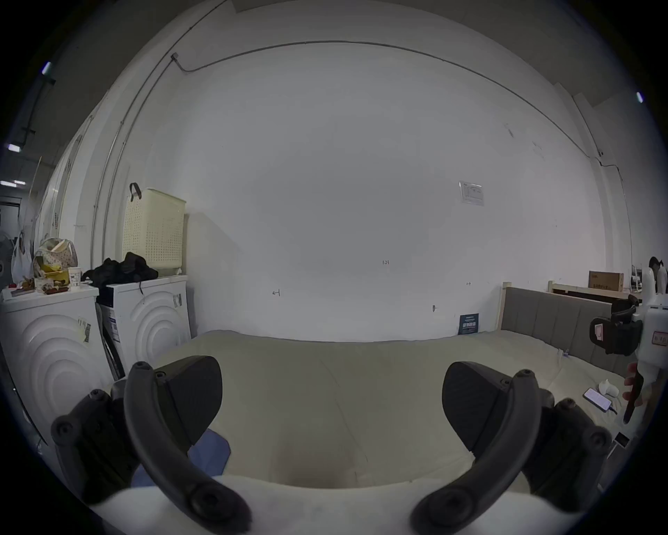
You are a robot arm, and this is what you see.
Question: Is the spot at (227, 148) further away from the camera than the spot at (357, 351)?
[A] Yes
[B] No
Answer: [A] Yes

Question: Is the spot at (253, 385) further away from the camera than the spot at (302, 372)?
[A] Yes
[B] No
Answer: [B] No

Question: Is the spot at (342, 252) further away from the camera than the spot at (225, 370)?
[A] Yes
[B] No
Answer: [A] Yes

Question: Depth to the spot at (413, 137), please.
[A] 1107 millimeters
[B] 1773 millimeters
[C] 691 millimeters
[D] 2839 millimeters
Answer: [A] 1107 millimeters

